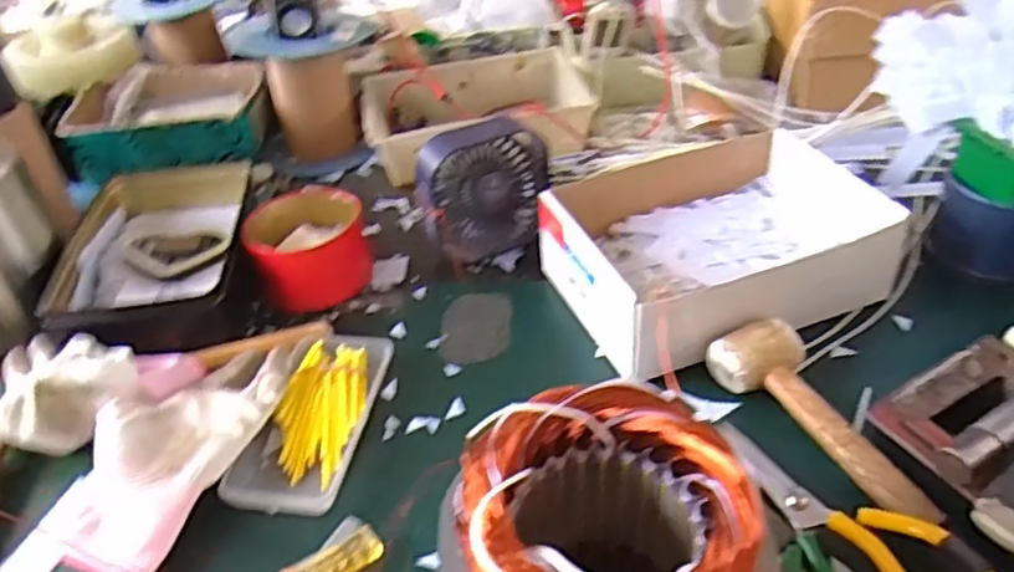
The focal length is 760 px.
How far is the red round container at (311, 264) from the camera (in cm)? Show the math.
Edge pixels: (241, 244), (369, 244)
True span ≈ 11.5 cm
Span in pixels = 369 - 241 = 128 px
Depth = focal length × true span / span in pixels = 760 × 11.5 / 128 = 68.3 cm
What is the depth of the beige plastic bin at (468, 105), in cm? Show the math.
Edge pixels: (364, 138), (593, 93)
True span ≈ 26.5 cm
Span in pixels = √((593 - 364)² + (138 - 93)²) = 233 px
Depth = focal length × true span / span in pixels = 760 × 26.5 / 233 = 86.4 cm
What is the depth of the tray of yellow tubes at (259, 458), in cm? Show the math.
Edge pixels: (391, 340), (258, 511)
True span ≈ 15.7 cm
Span in pixels = √((391 - 258)² + (511 - 340)²) = 217 px
Depth = focal length × true span / span in pixels = 760 × 15.7 / 217 = 55.0 cm
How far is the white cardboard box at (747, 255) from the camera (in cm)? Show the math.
Edge pixels: (574, 316), (903, 206)
True span ≈ 28.8 cm
Span in pixels = √((903 - 574)² + (316 - 206)²) = 347 px
Depth = focal length × true span / span in pixels = 760 × 28.8 / 347 = 63.1 cm
